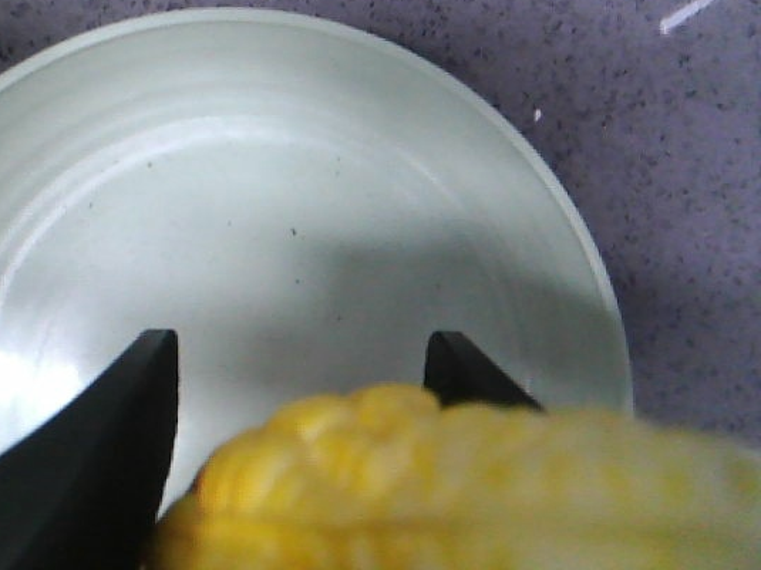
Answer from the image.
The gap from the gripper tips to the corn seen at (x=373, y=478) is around 0.04 meters.
